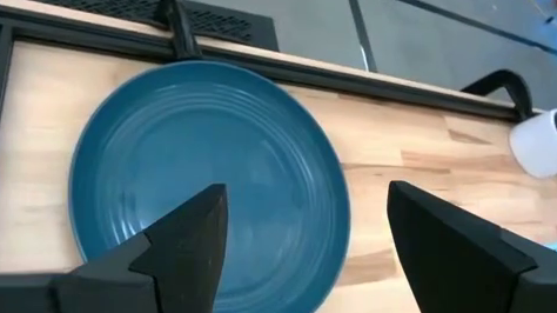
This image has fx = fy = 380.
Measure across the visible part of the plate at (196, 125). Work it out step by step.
Physical span ≈ 25.0 cm
Edges: (92, 115), (337, 272)
Span in the image = √((337 − 92)² + (272 − 115)²) = 291 px
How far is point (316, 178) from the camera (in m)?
0.392
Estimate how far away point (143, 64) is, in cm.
37.0
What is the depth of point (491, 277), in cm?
6.3
